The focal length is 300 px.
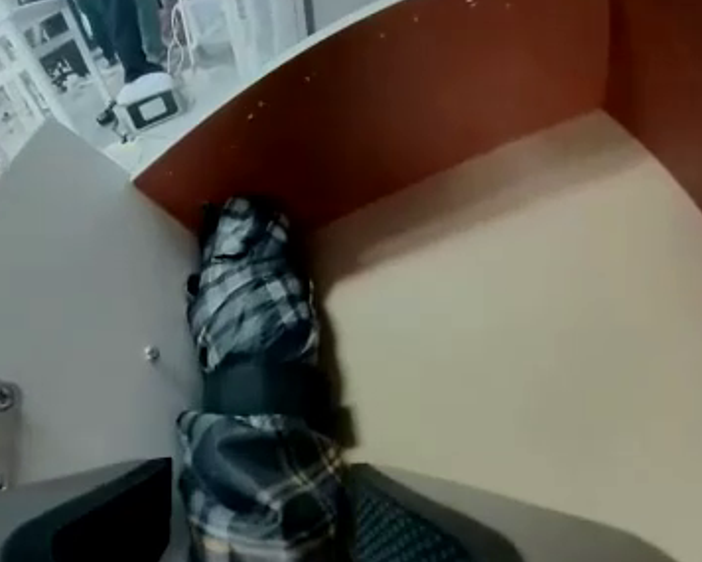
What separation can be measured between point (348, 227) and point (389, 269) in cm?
4.2

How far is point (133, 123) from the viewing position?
1048mm

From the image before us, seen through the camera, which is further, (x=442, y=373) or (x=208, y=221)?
(x=208, y=221)

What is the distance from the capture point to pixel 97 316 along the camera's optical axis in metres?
0.090

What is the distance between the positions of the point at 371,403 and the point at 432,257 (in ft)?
0.258

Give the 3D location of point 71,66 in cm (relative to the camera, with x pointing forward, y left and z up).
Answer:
(139.8, 194.7, 180.1)

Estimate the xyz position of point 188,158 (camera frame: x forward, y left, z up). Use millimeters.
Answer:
(134, 79, 66)

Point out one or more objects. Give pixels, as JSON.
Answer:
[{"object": "folded plaid umbrella", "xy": [265, 495]}]

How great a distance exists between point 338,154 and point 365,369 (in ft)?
0.367

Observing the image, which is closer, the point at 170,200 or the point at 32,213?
the point at 32,213

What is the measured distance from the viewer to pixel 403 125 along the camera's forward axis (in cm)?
15.5

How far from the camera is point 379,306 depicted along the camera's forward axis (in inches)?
6.16

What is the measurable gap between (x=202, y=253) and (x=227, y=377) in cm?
8.1

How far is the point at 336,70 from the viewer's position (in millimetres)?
124

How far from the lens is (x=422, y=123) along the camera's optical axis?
0.157 metres

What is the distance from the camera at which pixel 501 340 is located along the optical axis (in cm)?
12.8

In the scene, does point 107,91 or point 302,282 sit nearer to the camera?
point 302,282

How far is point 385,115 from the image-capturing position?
0.486 feet
